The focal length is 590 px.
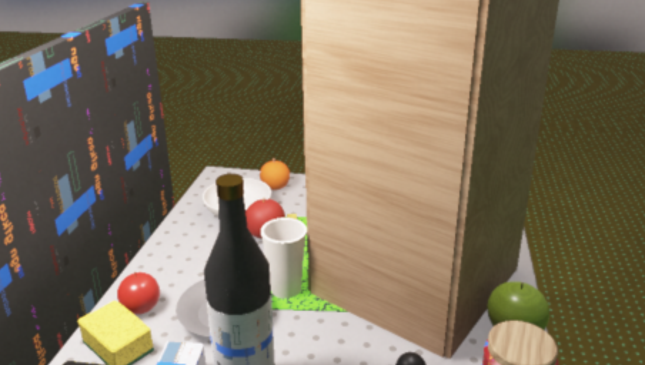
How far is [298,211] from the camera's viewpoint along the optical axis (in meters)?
1.155

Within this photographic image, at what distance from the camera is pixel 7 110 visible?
806 mm

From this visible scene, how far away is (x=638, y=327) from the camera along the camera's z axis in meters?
2.095

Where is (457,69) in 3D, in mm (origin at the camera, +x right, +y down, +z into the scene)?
(144, -122, 638)

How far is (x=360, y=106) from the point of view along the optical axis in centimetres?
73.4

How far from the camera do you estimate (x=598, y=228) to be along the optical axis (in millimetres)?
2630

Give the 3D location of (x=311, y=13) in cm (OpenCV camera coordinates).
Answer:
(-1.4, -21.0, 72.2)

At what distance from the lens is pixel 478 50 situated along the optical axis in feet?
2.030

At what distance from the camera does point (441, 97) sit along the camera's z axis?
66.3cm

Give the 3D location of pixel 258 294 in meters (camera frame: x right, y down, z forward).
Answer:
(-0.072, 0.124, 0.671)

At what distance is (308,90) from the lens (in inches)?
30.46

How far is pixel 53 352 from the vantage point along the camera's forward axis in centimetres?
97.9

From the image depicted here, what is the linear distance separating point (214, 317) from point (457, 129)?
1.137 ft
